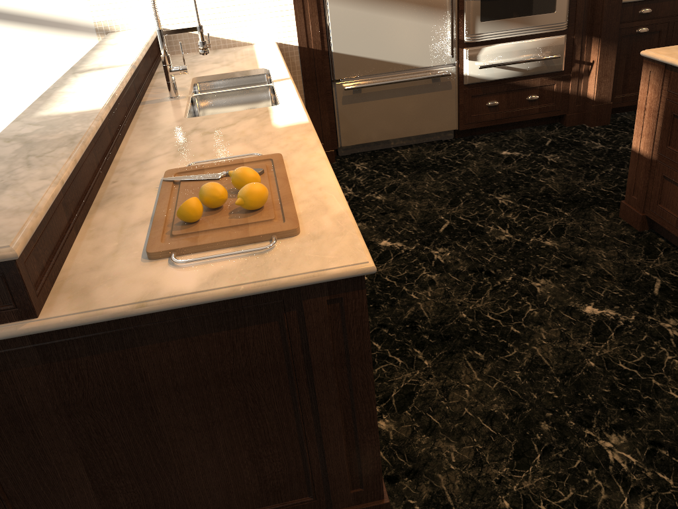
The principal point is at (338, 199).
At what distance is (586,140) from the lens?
13.8ft

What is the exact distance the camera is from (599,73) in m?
4.26

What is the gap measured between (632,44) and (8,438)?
14.7 feet

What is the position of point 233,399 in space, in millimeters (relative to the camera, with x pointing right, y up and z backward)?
(-266, -504, -1470)

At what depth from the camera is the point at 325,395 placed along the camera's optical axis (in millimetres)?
1491

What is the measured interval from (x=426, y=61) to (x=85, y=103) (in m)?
2.57

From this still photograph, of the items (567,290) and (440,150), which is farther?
(440,150)

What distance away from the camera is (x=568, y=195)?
11.4ft

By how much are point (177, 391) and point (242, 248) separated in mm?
380

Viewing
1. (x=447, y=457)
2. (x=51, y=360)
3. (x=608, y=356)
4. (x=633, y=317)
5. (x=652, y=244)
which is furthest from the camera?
(x=652, y=244)

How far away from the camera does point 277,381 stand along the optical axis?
1471mm

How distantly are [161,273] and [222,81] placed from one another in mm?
2013

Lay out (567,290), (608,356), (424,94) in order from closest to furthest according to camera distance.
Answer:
(608,356) < (567,290) < (424,94)

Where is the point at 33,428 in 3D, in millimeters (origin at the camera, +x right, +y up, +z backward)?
(-732, -549, -1401)

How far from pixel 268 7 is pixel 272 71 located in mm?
860

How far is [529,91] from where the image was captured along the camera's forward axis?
435cm

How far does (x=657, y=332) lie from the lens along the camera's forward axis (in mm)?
2354

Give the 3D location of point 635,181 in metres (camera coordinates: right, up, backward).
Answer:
(1.54, 0.09, -3.04)

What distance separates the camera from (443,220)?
3351mm

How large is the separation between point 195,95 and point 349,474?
6.52ft

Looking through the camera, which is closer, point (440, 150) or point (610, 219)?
point (610, 219)

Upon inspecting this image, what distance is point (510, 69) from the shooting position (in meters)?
4.21

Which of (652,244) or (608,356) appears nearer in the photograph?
(608,356)
